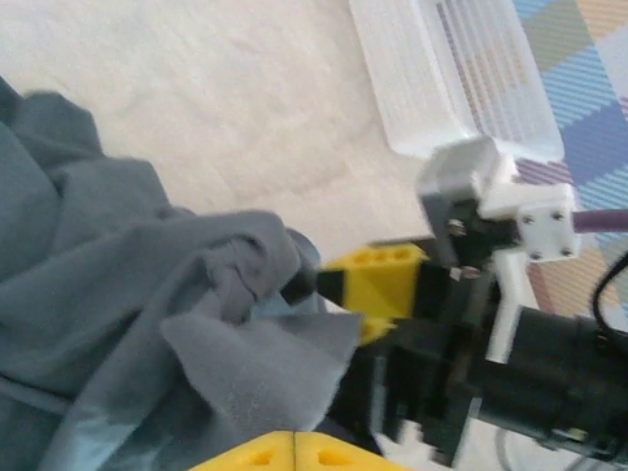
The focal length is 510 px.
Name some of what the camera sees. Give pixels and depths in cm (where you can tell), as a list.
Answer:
- shirt (253,370)
- basket (428,59): 51.6 cm

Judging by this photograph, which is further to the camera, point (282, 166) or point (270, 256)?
point (282, 166)

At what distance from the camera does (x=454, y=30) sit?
30.56 inches

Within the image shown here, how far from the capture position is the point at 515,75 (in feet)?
2.334

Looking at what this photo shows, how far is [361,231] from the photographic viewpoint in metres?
0.519

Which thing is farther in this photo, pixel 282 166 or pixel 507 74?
pixel 507 74

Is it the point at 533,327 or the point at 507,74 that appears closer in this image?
the point at 533,327

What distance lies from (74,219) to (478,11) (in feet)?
2.251

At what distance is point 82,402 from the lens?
0.694ft

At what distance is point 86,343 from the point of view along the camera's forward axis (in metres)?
0.218

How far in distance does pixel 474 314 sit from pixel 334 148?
0.349 metres

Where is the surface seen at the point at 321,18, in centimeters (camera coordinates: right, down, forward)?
(0.8, -24.9, 60.3)

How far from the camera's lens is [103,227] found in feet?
0.857

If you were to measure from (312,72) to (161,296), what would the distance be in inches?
16.06

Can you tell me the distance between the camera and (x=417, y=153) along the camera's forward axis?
60.6 cm

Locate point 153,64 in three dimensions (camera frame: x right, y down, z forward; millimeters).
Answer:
(-132, -140, 420)

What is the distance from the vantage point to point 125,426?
0.219 metres

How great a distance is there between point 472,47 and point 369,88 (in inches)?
9.23
